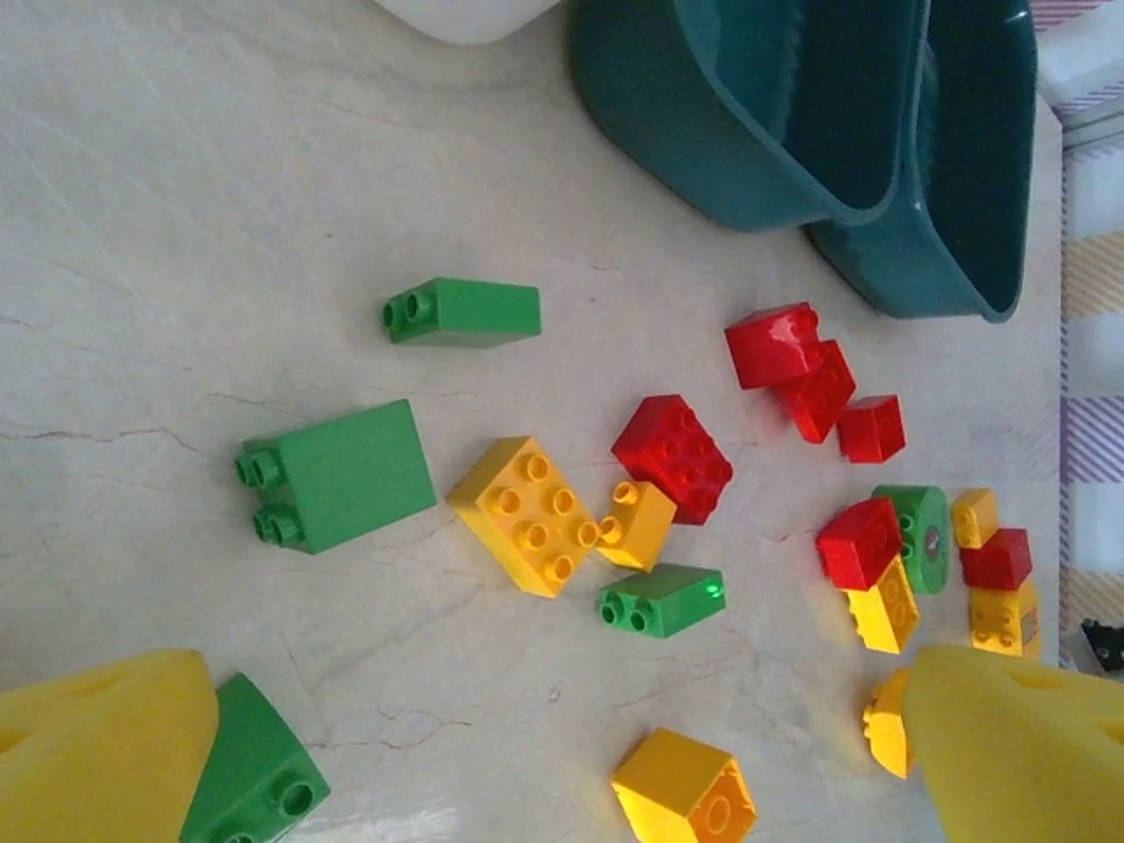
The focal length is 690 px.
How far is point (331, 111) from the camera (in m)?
0.216
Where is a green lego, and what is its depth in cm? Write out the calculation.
Pixel: (657, 605)
Opposite edges: (608, 623), (720, 578)
Size in pixels = √((720 - 608)² + (623 - 578)²) = 121 px
Real size ≈ 4.8 cm
Depth = focal length · real size / size in pixels = 690 · 4.8 / 121 = 27.4 cm
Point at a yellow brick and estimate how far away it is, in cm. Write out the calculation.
Pixel: (517, 501)
Opposite edges: (481, 460), (575, 571)
Size in pixels = √((575 - 481)² + (571 - 460)²) = 145 px
Real size ≈ 5.0 cm
Depth = focal length · real size / size in pixels = 690 · 5.0 / 145 = 23.8 cm
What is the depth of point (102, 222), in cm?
17.6
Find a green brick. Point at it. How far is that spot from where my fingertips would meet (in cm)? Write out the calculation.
Where the fingertips would meet: pixel (557, 684), depth ≈ 9.3 cm
Green brick: pixel (334, 482), depth ≈ 17.8 cm
Forward = object depth - fingertip depth = 17.8 - 9.3 = 8.5 cm
Right of the fingertips ≈ -5.7 cm
Down from the fingertips ≈ -2.0 cm
Total distance = √(forward² + right² + down²) = √(8.5² + (-5.7)² + (-2.0)²) = 10.4 cm
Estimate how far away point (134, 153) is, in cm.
18.1
